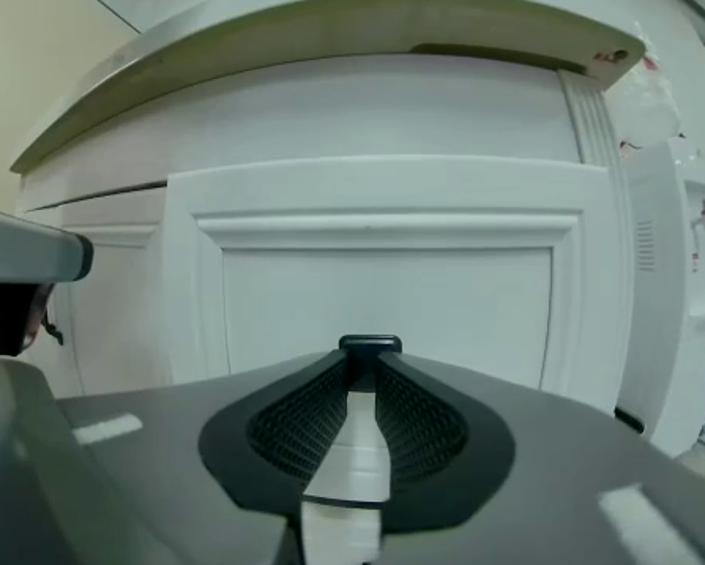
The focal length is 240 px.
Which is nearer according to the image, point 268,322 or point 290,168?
point 290,168

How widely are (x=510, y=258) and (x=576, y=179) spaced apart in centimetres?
7.2

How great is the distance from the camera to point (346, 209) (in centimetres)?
12.9

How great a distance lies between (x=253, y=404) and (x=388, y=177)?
0.121 metres

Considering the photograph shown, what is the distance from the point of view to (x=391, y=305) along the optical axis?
0.477 ft

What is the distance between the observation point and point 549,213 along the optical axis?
115mm

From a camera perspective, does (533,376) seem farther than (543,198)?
Yes

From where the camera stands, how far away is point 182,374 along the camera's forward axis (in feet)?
0.537

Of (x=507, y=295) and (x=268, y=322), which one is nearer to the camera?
(x=507, y=295)

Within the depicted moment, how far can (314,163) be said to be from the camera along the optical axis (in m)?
0.127

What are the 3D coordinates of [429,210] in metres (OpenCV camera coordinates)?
(0.043, -0.039, 0.124)

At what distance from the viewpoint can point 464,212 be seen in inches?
4.79

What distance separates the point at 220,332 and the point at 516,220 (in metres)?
0.204

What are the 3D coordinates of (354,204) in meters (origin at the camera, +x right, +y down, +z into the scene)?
(0.001, -0.043, 0.128)

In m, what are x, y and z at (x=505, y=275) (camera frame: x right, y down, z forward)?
(0.095, -0.002, 0.133)

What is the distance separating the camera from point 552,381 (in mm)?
140

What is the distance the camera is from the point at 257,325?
0.158 meters

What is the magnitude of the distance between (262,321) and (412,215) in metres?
0.117

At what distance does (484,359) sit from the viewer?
0.146 metres

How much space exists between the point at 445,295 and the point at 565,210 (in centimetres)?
9.6

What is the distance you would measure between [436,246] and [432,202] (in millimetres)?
25
